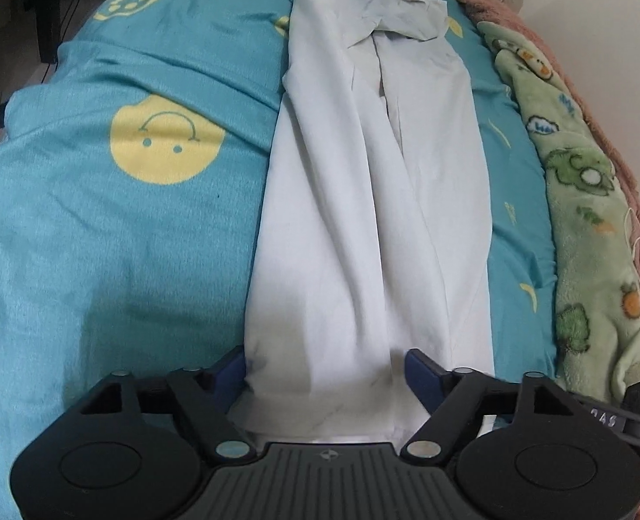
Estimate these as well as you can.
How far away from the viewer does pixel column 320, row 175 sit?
From the viewpoint of this photo, pixel column 320, row 175 is 184 mm away.
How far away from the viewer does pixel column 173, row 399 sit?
From the viewpoint of this photo, pixel column 173, row 399 is 81 mm away.
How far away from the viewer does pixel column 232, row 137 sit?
From the viewpoint of this photo, pixel column 232, row 137 is 190 mm away.
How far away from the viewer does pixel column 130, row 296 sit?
From the viewpoint of this photo, pixel column 130, row 296 is 140 mm away.
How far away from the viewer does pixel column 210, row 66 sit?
From the viewpoint of this photo, pixel column 210, row 66 is 195 mm away.
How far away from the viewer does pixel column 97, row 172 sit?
From the viewpoint of this photo, pixel column 97, row 172 is 146 mm away.
